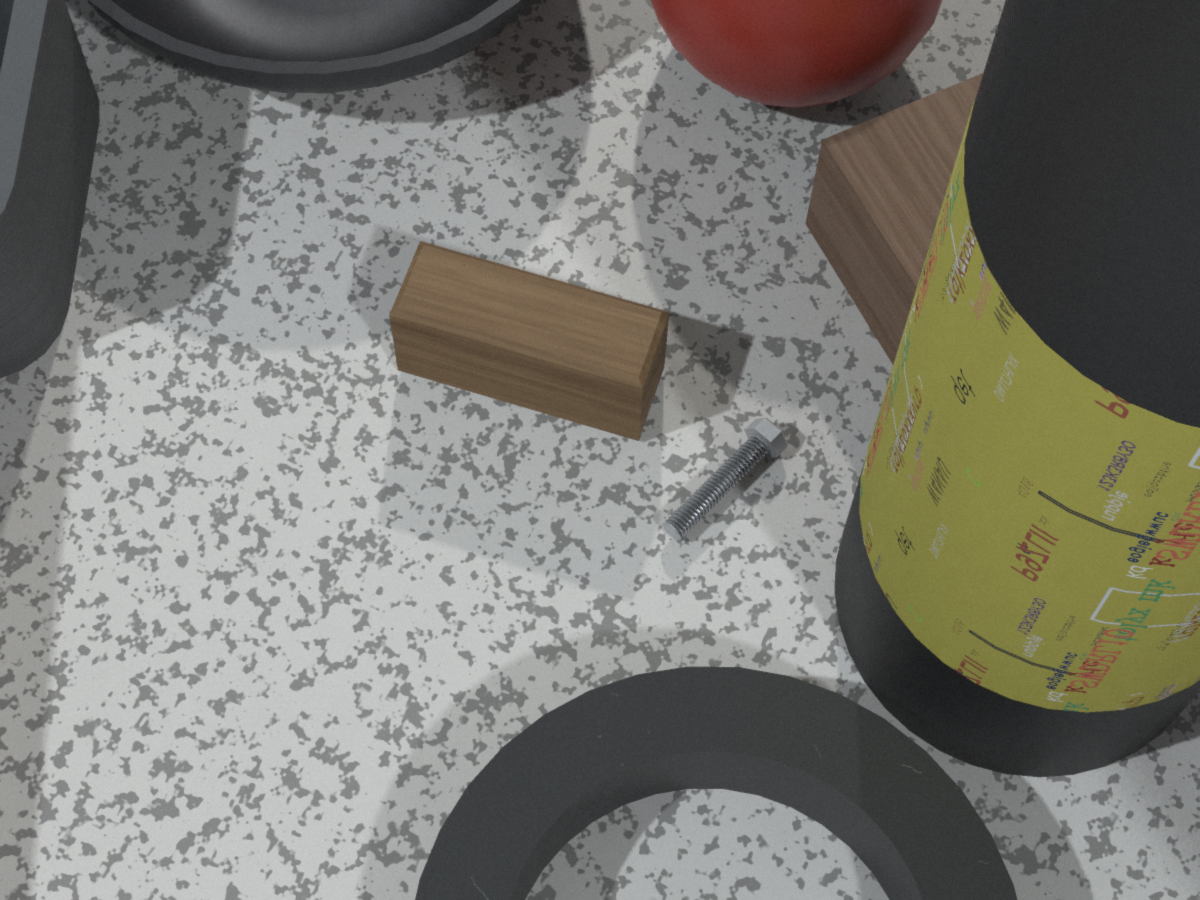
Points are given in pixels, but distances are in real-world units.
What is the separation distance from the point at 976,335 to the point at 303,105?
0.222 m

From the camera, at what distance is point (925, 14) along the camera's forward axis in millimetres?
436

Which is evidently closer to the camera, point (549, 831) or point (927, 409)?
point (927, 409)

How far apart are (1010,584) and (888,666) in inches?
2.64

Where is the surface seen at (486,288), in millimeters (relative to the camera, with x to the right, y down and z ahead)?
(-23, -32, 416)

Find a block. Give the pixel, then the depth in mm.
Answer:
(529, 340), 411 mm

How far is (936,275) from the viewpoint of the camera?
0.303 meters

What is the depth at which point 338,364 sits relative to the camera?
438mm

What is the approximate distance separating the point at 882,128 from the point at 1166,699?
131mm

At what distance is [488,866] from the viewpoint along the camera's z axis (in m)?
0.369

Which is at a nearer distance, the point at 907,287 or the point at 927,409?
the point at 927,409

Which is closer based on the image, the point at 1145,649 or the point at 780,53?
the point at 1145,649

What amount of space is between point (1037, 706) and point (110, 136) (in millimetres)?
238

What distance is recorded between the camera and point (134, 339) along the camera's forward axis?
0.440 m

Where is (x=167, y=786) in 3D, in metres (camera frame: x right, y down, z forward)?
(-0.083, 0.064, 0.399)

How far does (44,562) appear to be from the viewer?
1.371 ft

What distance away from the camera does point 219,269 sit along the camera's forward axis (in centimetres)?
44.8

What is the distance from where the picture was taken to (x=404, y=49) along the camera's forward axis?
16.95 inches
